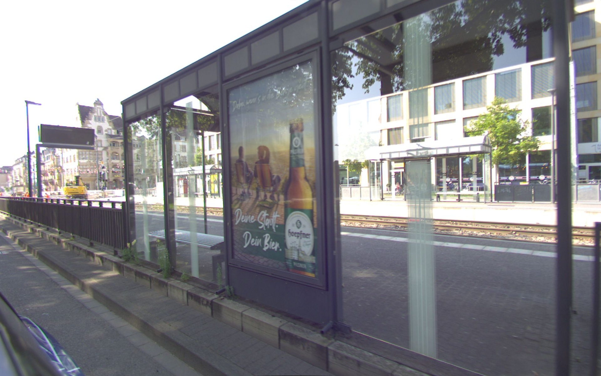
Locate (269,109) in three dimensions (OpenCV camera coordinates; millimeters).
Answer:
(-233, -676, 2798)

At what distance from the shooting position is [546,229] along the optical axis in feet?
29.6

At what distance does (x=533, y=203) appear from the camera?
12.7 metres

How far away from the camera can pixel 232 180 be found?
10.5 feet

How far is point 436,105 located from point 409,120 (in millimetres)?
170

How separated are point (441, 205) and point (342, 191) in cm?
67

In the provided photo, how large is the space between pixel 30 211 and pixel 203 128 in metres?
9.24

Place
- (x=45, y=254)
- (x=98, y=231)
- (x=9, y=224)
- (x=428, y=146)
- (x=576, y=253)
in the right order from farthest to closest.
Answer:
(x=9, y=224), (x=45, y=254), (x=98, y=231), (x=576, y=253), (x=428, y=146)

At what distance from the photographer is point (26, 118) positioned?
12166mm

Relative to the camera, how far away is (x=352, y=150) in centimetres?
224

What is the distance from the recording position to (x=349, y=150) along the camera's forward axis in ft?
7.05

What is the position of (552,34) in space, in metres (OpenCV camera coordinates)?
(1.20, -0.69, 1.46)

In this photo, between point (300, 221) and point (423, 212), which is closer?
point (423, 212)

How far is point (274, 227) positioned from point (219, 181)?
15.0 ft

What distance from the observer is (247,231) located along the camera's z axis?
23.9 ft

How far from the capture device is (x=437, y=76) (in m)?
1.86

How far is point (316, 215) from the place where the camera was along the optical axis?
15.0 meters

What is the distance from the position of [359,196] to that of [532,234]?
841 cm

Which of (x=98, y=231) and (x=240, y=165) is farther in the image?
(x=98, y=231)

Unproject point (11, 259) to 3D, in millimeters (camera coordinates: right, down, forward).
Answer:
(-6496, 1600, 7122)

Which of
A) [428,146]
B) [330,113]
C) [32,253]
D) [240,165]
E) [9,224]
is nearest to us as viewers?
[428,146]

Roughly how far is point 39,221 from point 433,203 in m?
12.2

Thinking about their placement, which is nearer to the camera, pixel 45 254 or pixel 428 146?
pixel 428 146
